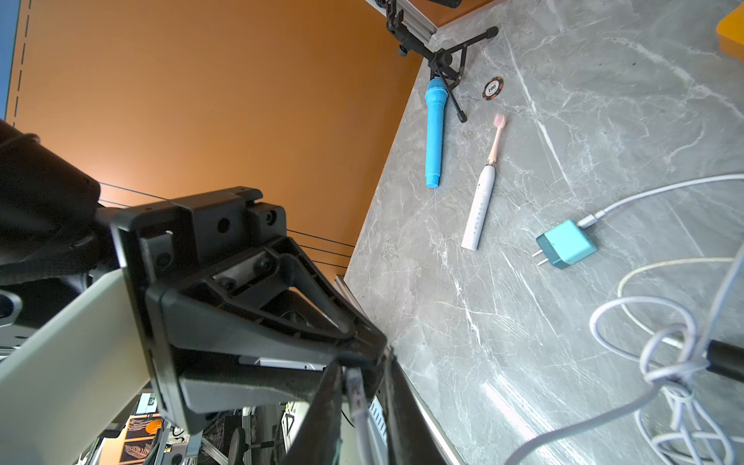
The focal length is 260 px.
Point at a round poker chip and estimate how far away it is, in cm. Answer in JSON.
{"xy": [494, 86], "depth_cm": 48.4}
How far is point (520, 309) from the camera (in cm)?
36.1
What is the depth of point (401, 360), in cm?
53.3
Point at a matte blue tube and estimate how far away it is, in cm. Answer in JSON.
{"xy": [435, 91], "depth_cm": 56.5}
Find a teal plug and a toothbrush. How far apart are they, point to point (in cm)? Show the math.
Teal plug: pixel (567, 246), depth ≈ 30.8 cm
Toothbrush: pixel (471, 236), depth ≈ 43.2 cm
Gap across the image ≈ 6.3 cm
Depth gap = 43.2 − 30.8 = 12.4 cm
Straight-line distance = √(gap across the image² + depth gap²) = √(6.3² + 12.4²) = 13.9 cm
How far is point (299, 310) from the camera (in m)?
0.14
